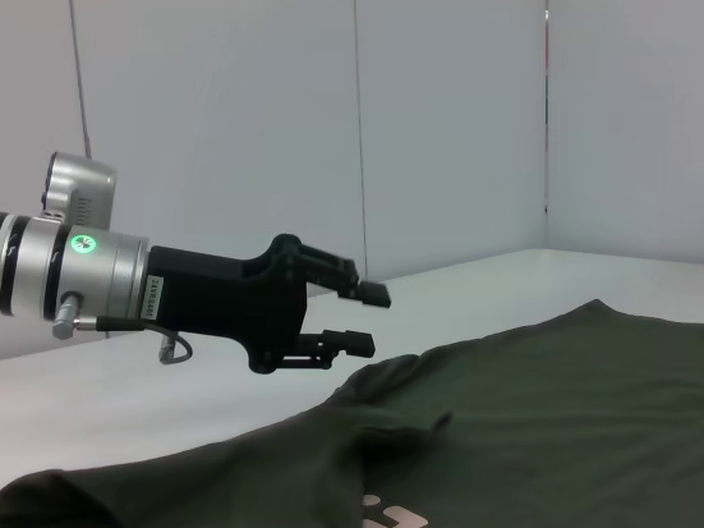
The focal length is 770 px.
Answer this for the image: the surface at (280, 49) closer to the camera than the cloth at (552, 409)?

No

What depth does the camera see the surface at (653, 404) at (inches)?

I'd estimate 23.1 inches.

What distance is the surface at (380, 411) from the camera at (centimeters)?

59.3 centimeters.

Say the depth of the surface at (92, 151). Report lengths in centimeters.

It's 88.1 centimeters away.

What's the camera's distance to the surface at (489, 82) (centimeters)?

Looks like 124.5 centimeters.

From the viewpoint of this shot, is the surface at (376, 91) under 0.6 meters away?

No

